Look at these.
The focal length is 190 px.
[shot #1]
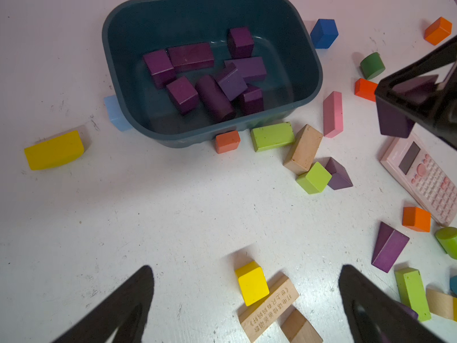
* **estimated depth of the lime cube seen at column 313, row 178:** 25 centimetres
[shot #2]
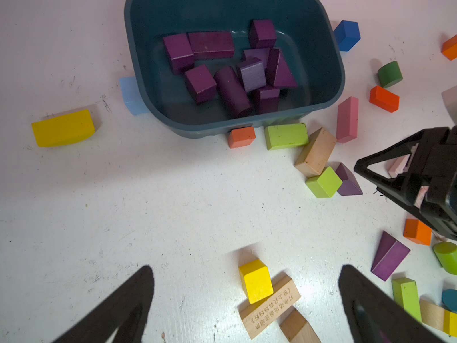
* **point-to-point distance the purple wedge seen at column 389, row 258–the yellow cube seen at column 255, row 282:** 21 centimetres
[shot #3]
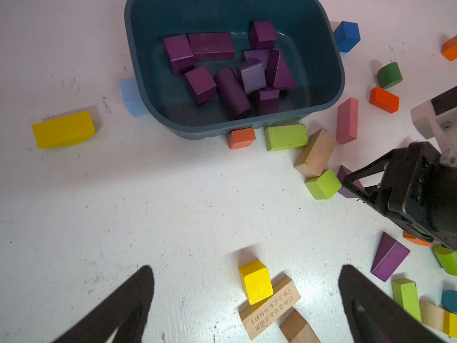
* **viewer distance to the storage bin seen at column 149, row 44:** 25 centimetres
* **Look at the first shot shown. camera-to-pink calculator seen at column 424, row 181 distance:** 28 centimetres
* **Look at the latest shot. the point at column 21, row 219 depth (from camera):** 22 centimetres
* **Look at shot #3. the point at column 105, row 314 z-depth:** 7 centimetres
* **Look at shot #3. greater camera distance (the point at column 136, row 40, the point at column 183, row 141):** the point at column 183, row 141
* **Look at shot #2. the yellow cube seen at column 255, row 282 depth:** 21 centimetres
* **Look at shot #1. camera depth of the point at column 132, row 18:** 23 centimetres
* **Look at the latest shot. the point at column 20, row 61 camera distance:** 24 centimetres
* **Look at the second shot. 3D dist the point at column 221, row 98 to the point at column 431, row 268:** 42 centimetres
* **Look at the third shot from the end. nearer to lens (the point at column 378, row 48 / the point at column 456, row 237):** the point at column 456, row 237
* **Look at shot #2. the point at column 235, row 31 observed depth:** 28 centimetres
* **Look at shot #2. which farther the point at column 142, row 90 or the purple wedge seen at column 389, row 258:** the purple wedge seen at column 389, row 258
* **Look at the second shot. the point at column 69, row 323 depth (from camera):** 21 centimetres
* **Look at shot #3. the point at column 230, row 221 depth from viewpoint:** 25 centimetres
